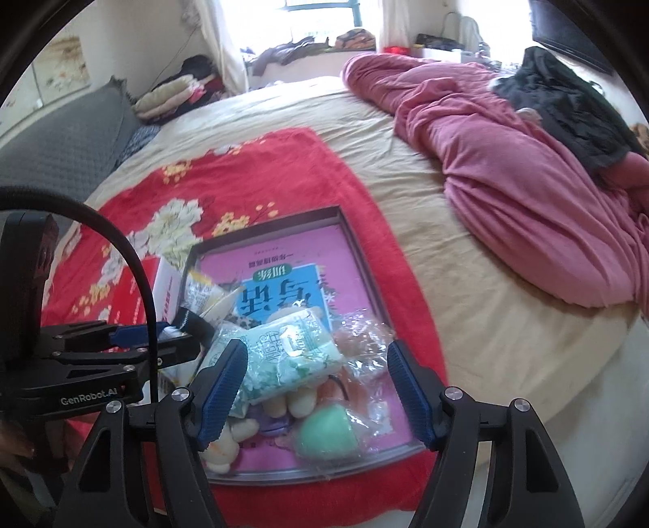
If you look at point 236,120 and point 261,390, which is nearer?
point 261,390

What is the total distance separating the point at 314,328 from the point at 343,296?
0.099m

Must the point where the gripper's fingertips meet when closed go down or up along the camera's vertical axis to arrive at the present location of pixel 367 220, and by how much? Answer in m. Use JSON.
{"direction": "up", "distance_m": 0.117}

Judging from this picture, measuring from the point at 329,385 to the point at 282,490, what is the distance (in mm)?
117

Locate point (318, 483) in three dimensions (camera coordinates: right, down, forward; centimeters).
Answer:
(-0.1, 18.2, 16.6)

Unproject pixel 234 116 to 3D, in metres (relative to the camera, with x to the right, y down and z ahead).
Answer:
(-0.395, -0.745, 0.938)

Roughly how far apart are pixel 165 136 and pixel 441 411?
1.538 metres

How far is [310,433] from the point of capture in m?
0.161

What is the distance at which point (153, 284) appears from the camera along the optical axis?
0.768ft

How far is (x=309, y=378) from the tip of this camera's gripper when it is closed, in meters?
0.052

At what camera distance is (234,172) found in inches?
20.53

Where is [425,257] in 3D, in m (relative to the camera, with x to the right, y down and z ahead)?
(0.138, -0.027, 0.305)

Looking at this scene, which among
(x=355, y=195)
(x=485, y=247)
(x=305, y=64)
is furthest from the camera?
(x=305, y=64)

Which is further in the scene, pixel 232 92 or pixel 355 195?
pixel 232 92

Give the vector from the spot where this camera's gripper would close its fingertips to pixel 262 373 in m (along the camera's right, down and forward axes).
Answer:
(-0.041, 0.030, 0.032)

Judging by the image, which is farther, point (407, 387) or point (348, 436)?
point (348, 436)

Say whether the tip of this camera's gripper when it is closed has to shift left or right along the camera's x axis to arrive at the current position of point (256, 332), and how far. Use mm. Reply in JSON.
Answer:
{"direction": "left", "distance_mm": 49}

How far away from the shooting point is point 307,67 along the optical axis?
2032 millimetres

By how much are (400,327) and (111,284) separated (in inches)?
19.63

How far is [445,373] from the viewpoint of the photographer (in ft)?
0.681

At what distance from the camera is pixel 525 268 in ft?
0.801

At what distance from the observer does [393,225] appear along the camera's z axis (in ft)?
1.150

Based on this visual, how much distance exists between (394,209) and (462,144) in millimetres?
157

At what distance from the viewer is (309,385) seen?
7.00 inches

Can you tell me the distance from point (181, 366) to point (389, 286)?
0.714 ft

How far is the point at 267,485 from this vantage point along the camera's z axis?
148 mm

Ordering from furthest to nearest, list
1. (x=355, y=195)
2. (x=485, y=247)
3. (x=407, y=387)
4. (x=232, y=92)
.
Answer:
(x=232, y=92) → (x=355, y=195) → (x=485, y=247) → (x=407, y=387)
